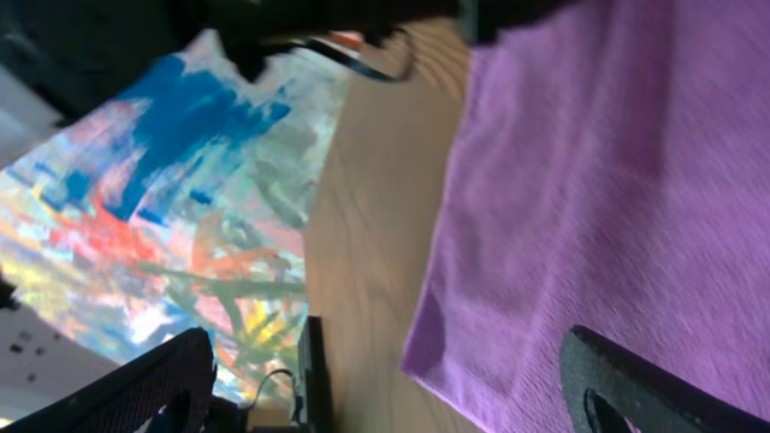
Input: how far is the purple cloth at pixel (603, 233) off the gripper centerline, left or right?
Output: Right 9.6cm.
Input: Estimate how much forward motion is left before the fingertips draw even with the purple cloth.
Output: 7.9cm.
